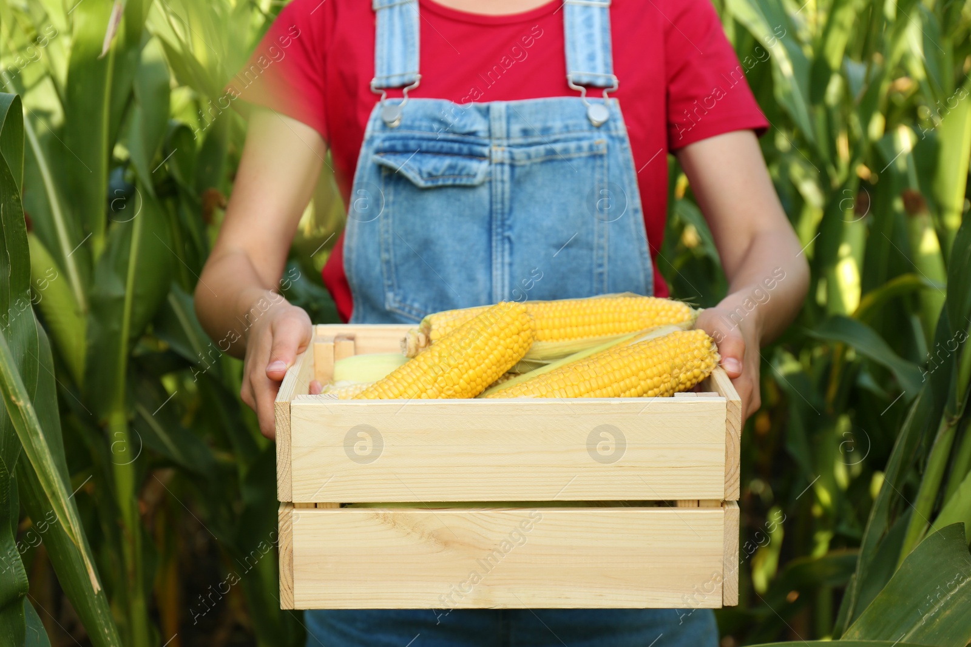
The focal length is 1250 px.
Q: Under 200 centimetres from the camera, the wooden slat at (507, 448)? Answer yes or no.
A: Yes.
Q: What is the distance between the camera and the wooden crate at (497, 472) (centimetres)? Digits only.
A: 82
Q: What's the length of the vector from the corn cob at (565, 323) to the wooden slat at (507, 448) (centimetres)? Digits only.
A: 18
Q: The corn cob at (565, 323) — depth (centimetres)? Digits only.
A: 96
